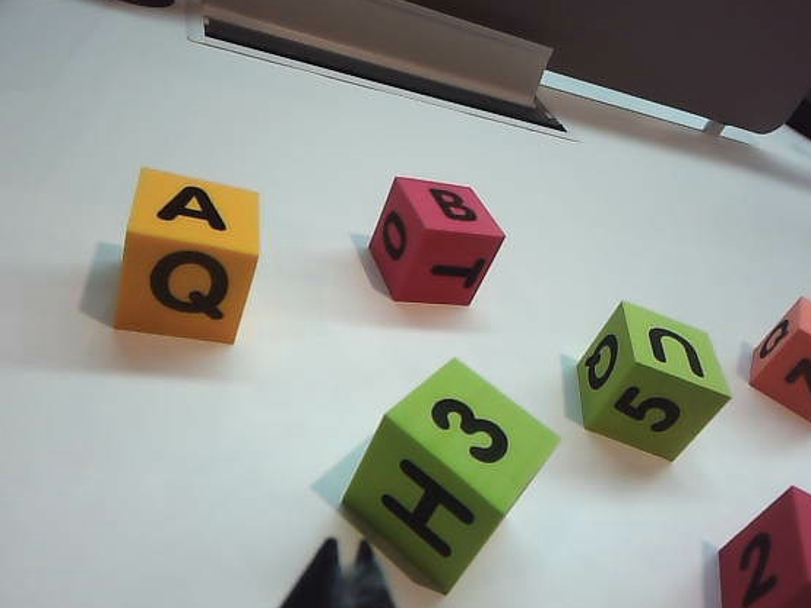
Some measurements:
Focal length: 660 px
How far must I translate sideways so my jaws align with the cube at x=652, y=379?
right 122 mm
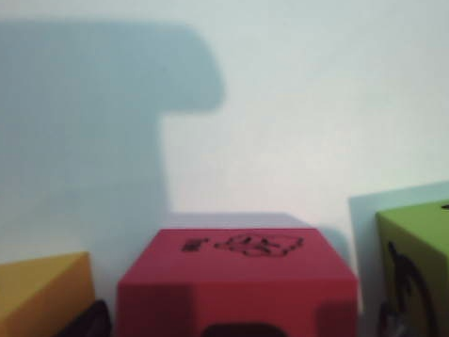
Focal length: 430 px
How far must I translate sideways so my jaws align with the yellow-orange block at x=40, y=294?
left 49 mm
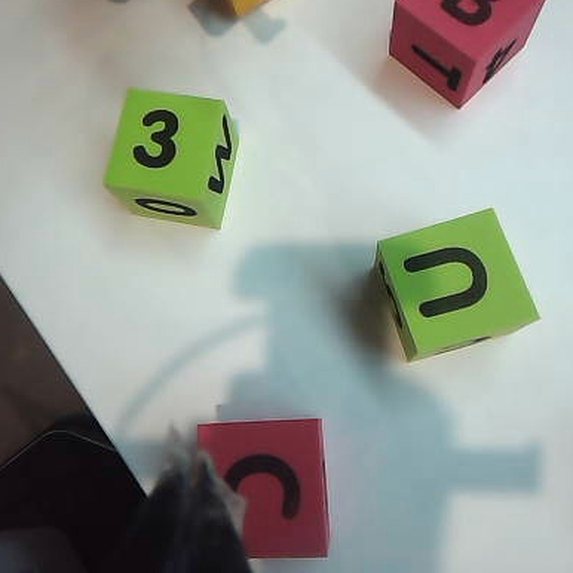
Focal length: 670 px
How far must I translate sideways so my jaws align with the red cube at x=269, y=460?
right 13 mm
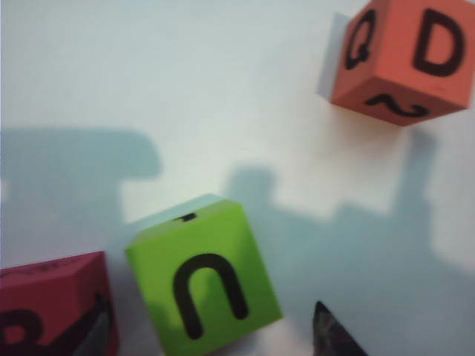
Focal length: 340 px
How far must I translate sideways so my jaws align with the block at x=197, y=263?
left 10 mm
